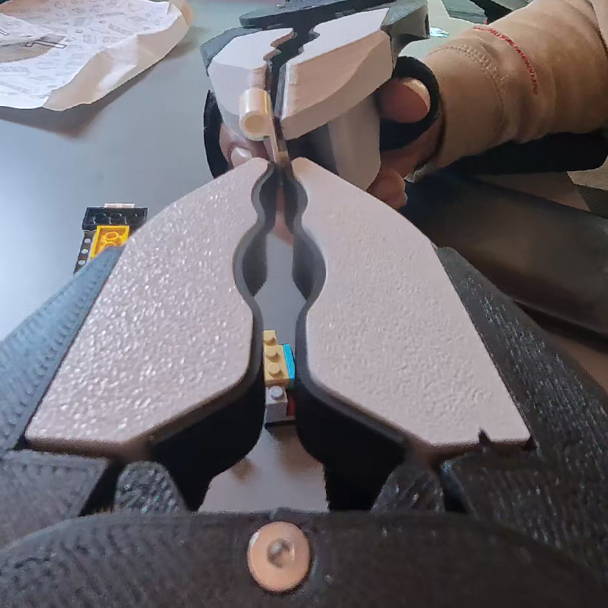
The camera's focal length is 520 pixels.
Prompt: Report the depth value at the crumpled printed paper bag seen at column 18, row 43. In cm, please. Number only.
Response: 42.8

Prompt: Tell me which of the point at column 136, row 211 and the point at column 399, row 30 is more distant from the lens.
Response: point at column 136, row 211

Prompt: Estimate the true distance between the point at column 92, row 200 and the crumpled printed paper bag seen at column 18, row 43. In cm, please. Number only.
Response: 25.6

Prompt: What depth does the camera see the point at column 334, row 352 at? In cm, please. Number only.
Response: 7.9

